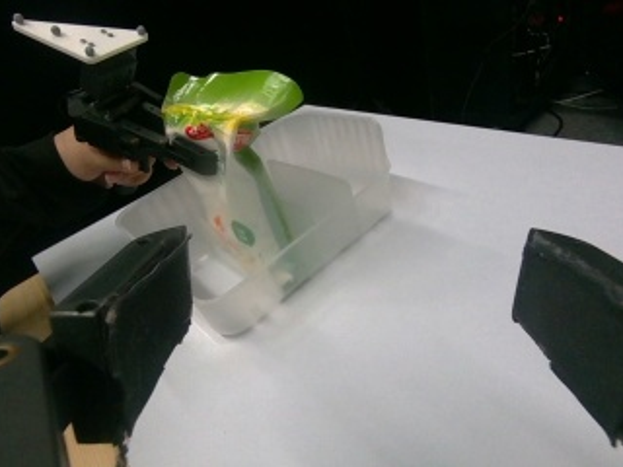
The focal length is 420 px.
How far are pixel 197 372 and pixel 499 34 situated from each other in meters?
1.605

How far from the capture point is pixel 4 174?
38.6cm

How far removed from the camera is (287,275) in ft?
1.163

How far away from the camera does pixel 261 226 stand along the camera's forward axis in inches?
13.35

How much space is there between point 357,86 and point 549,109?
2.814 ft

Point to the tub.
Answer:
[328,209]

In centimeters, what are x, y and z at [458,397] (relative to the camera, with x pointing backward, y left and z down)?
(-25.9, -9.0, 10.1)

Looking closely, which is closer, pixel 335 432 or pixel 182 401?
pixel 335 432

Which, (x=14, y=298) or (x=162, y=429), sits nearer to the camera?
(x=162, y=429)

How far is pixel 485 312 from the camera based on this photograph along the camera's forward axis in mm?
304

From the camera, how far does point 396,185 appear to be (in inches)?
18.52

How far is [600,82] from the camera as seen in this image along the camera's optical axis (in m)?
1.818

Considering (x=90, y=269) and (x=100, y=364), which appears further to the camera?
(x=90, y=269)

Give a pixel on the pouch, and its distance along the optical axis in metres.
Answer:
(236, 183), 0.328 metres

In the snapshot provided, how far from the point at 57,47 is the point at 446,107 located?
1.650m

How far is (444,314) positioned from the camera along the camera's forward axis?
12.29 inches

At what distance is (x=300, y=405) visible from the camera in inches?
11.20

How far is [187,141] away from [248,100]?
2.81 inches

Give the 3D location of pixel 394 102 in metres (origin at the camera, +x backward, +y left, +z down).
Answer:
(-1.816, -0.355, -0.565)
